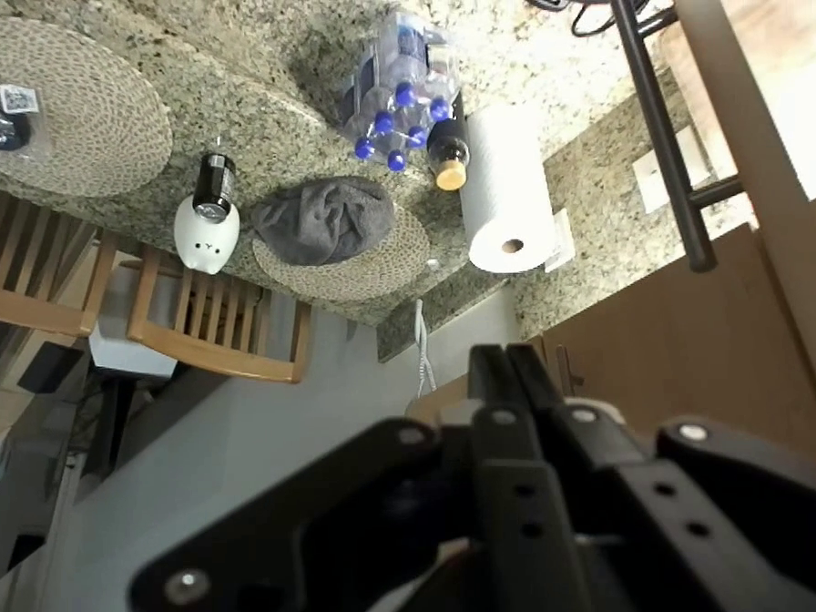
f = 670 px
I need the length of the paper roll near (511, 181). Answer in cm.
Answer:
about 31.4 cm
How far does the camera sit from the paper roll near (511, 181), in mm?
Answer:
about 1161 mm
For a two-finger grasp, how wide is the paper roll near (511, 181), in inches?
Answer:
about 6.1 in
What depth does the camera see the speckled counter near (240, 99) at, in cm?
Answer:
about 109.1 cm
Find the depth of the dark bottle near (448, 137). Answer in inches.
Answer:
about 43.5 in
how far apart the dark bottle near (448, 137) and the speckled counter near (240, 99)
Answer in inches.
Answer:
about 13.6 in
